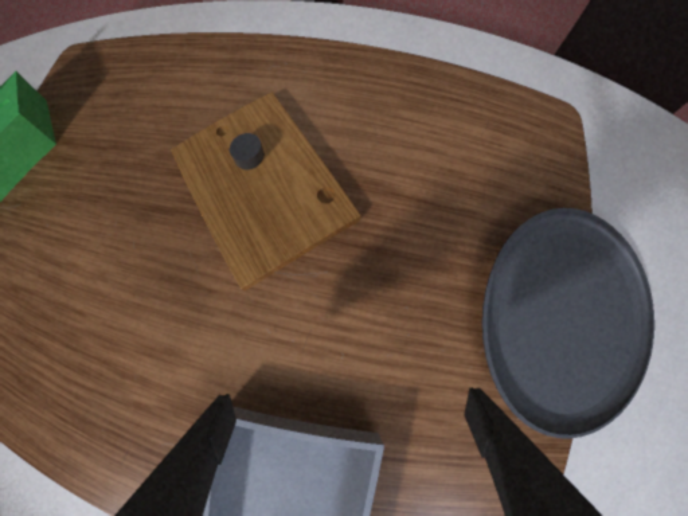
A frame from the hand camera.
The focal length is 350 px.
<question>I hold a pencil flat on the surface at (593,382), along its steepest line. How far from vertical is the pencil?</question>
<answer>90 deg.</answer>
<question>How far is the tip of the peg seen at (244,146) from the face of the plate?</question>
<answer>0.013 m.</answer>
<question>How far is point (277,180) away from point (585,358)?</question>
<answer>0.247 m.</answer>
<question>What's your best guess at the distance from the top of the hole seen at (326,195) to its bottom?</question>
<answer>0.005 m.</answer>
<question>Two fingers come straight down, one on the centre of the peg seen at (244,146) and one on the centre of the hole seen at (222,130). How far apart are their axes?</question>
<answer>0.032 m.</answer>
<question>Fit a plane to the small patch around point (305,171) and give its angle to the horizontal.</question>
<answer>0 deg.</answer>
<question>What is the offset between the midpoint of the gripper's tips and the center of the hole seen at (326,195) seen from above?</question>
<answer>0.121 m.</answer>
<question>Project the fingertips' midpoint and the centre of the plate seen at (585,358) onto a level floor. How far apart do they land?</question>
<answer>0.167 m.</answer>
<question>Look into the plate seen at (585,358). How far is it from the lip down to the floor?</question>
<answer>0.010 m.</answer>
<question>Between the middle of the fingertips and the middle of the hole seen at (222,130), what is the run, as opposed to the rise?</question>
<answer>0.193 m.</answer>
